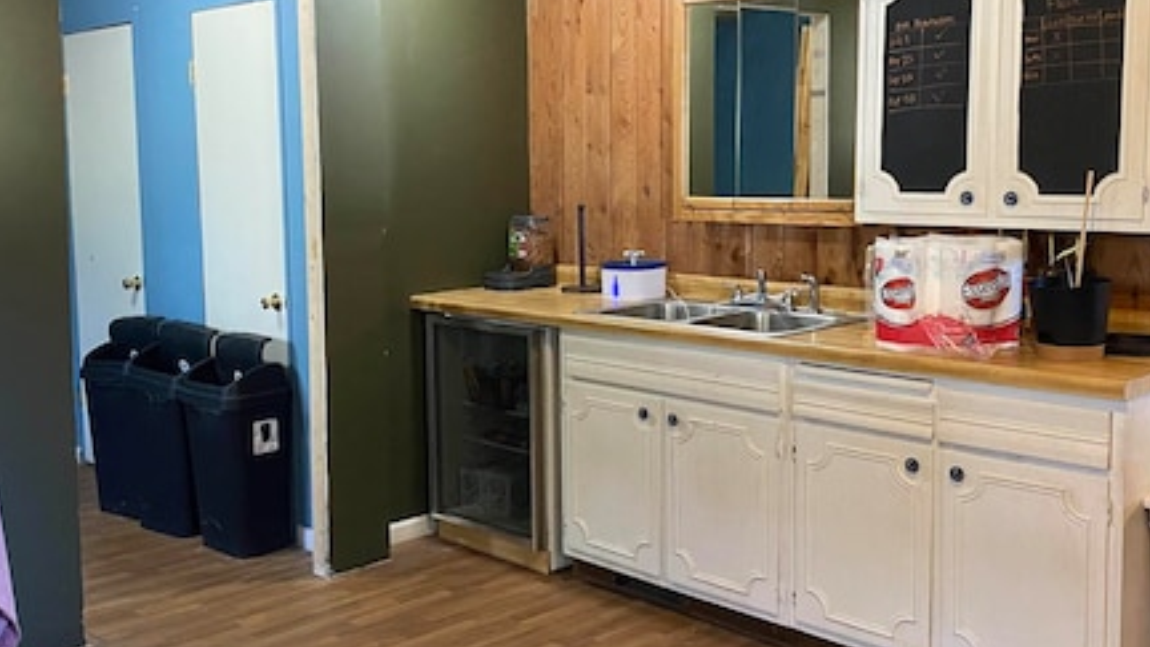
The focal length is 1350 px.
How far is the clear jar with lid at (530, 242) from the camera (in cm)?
524.2
